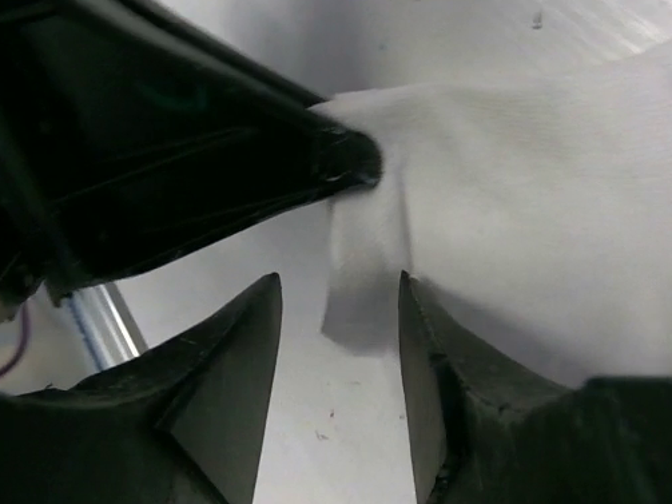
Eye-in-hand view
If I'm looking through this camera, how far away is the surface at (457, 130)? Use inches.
about 5.3 inches

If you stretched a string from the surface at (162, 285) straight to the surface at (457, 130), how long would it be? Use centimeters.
about 21.4 centimeters

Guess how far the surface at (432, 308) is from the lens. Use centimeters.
about 11.4 centimeters

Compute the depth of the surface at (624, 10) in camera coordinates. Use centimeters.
about 9.9 centimeters

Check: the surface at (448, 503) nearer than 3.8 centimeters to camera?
no

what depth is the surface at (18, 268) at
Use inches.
about 4.8 inches

